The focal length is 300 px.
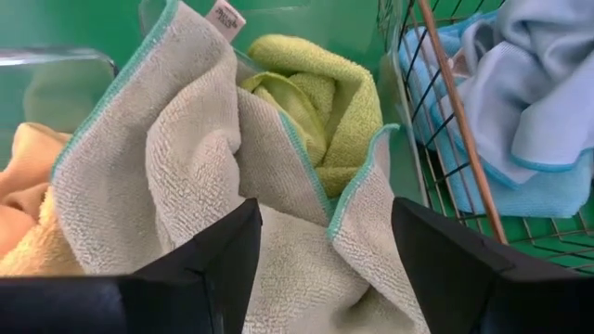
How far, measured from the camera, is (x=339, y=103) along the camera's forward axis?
0.816 ft

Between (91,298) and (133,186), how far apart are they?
0.150 metres

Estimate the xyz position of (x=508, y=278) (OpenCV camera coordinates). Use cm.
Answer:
(4.0, 2.1, 5.5)

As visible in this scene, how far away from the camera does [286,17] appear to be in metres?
0.249

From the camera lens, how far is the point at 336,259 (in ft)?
0.580

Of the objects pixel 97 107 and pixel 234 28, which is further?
pixel 234 28

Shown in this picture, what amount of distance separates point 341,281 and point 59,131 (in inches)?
10.66

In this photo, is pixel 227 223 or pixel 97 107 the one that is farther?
pixel 97 107

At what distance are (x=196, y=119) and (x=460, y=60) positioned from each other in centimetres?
22.2

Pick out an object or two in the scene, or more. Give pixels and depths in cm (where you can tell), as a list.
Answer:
- sage towel (186, 159): 15.3 cm
- copper wire basket (445, 102)
- green towel (324, 102): 25.1 cm

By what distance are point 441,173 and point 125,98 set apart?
26.2cm

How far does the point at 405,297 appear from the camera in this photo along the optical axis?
159 mm

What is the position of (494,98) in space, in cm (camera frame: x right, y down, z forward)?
(15.4, -5.3, 23.2)

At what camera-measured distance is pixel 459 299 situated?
0.069 metres

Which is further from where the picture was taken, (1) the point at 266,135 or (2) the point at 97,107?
(1) the point at 266,135

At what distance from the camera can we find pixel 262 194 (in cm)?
19.6

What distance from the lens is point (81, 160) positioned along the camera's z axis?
15.2 cm

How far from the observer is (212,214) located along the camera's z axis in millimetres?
140
